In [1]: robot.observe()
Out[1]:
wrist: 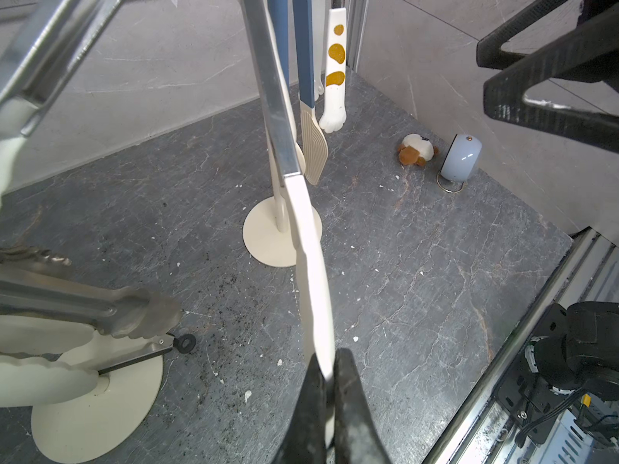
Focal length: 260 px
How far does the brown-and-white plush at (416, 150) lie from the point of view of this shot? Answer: About 54.5cm
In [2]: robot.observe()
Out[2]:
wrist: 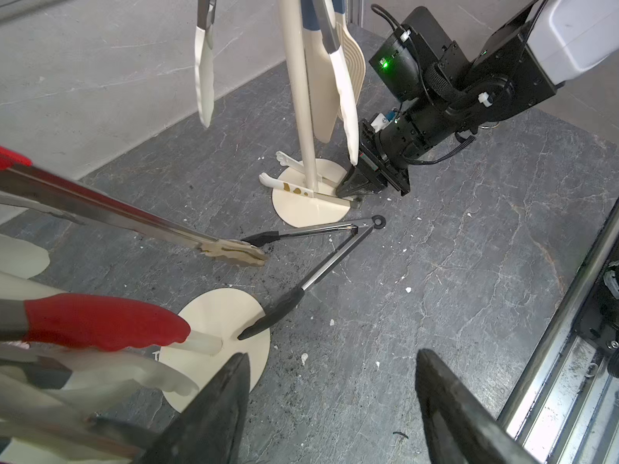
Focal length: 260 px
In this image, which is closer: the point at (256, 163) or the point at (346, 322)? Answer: The point at (346, 322)
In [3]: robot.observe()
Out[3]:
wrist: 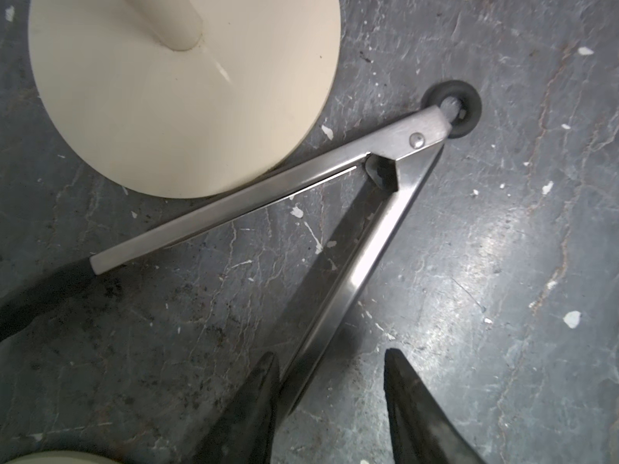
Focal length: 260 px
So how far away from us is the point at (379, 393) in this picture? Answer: About 11.5cm
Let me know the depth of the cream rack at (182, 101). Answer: About 11.6cm
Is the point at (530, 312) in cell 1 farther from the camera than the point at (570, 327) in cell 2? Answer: Yes
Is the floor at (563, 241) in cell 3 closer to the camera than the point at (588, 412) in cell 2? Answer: Yes
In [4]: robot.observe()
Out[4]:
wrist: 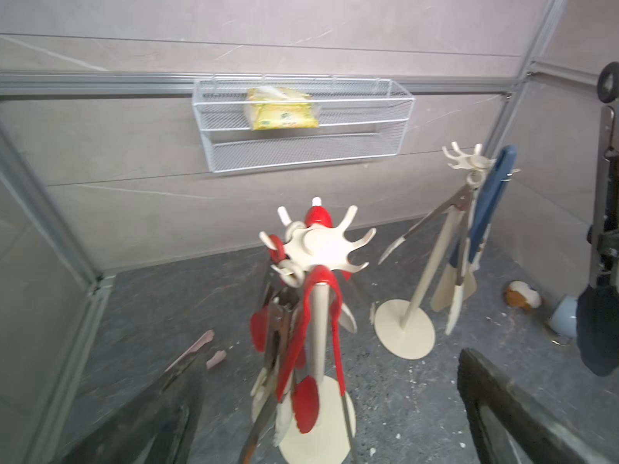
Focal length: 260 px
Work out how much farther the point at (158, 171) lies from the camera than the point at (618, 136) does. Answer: About 48.1cm
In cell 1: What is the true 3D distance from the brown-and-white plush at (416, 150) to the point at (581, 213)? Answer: About 36.3cm
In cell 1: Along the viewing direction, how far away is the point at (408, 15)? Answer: About 58.3cm
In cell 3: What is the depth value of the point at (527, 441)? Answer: About 10.9cm
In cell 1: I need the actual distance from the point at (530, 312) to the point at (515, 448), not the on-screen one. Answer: About 18.8cm
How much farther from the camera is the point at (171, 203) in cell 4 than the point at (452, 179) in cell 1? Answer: 17.7cm
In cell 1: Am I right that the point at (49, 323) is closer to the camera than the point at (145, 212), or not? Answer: Yes
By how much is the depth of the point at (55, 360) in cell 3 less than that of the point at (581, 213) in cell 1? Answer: 36.4cm
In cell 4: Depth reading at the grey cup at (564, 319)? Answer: About 54.0cm
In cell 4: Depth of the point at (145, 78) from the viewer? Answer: About 50.4cm
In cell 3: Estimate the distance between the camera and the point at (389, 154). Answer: About 9.9cm
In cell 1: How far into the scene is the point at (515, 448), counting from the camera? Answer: About 32.0cm
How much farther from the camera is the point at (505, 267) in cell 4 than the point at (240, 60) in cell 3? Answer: 62.0cm
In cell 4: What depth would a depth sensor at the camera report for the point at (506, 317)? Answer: About 61.3cm
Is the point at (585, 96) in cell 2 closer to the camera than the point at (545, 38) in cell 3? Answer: No
